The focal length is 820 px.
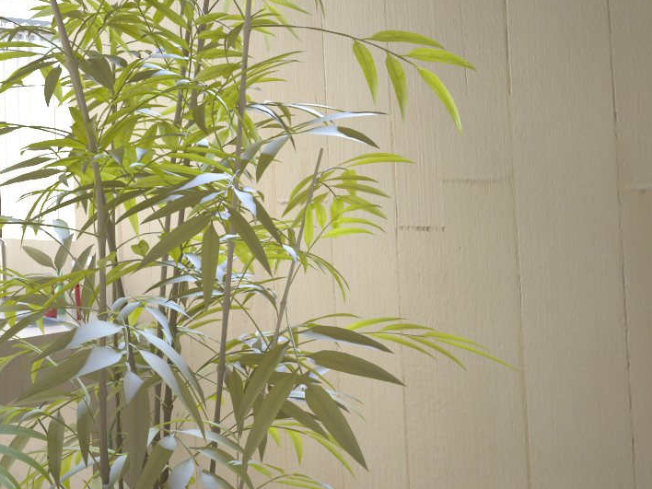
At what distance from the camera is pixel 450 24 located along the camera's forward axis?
1.34 metres

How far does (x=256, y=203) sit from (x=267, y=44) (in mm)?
552

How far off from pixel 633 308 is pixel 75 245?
6.02 ft

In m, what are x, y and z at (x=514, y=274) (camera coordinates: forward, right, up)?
(1.29, 0.30, -0.05)

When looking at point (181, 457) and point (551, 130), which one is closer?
point (551, 130)

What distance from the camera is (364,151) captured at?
5.01 feet

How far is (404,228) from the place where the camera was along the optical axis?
1466 millimetres

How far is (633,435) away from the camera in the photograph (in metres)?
1.16

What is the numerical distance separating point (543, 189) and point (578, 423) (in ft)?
1.15

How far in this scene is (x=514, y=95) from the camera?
4.13 feet

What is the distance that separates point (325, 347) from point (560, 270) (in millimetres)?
585

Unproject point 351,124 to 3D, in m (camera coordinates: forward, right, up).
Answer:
(1.55, 0.05, 0.23)

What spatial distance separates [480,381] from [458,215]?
0.28 meters

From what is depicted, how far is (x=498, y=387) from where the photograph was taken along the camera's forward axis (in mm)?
1337

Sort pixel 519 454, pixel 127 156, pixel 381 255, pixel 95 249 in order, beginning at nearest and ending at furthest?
pixel 127 156
pixel 519 454
pixel 381 255
pixel 95 249

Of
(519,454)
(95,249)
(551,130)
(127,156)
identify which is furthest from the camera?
(95,249)

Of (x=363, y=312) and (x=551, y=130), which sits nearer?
(x=551, y=130)

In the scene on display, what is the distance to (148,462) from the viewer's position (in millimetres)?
879

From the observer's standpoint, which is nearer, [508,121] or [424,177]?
[508,121]

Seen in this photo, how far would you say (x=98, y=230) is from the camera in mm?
935

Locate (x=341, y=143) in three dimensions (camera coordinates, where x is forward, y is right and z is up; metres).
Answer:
(1.58, 0.03, 0.20)

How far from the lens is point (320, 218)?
1022mm

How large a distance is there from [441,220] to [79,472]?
1387 mm
